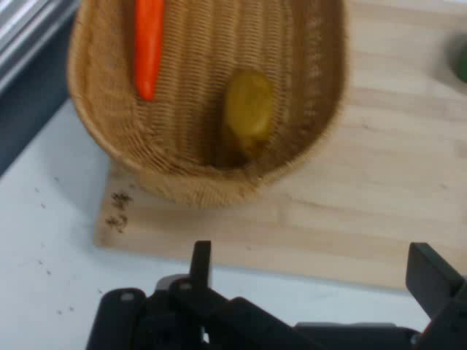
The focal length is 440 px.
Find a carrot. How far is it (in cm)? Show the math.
Position in the image: (149, 44)
Opposite edges: (135, 49), (161, 50)
Apparent size = sqrt((161 - 135)**2 + (50 - 49)**2) = 26 px
True size ~ 2.6 cm
Distance from the camera = focal length * true size / apparent size = 440 * 2.6 / 26 = 44.0 cm
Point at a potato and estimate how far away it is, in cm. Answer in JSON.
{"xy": [248, 109], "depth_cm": 41.4}
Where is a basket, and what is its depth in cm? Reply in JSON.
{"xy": [198, 186], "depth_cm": 35.4}
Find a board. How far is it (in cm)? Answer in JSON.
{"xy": [365, 219], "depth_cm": 43.5}
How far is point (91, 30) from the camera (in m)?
0.416
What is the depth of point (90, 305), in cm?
40.1
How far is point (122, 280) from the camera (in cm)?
40.8
